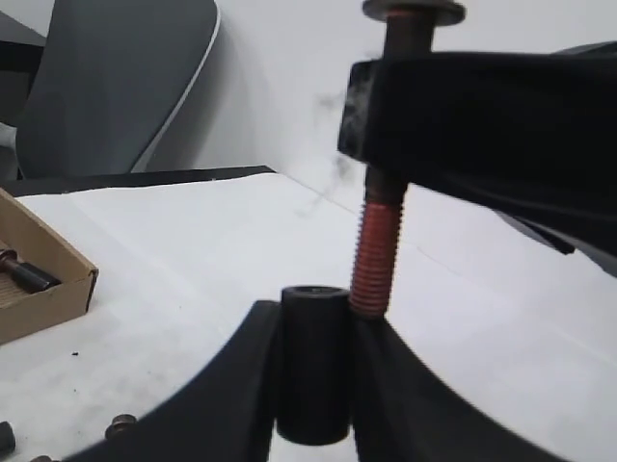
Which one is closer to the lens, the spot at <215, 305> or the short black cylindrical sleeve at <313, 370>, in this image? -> the short black cylindrical sleeve at <313, 370>
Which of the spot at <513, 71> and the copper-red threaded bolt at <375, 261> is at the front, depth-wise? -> the spot at <513, 71>
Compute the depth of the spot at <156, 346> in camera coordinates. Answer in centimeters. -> 36.7 cm
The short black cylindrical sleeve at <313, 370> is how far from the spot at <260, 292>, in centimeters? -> 37.8 cm
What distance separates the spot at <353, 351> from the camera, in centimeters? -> 10.5 cm
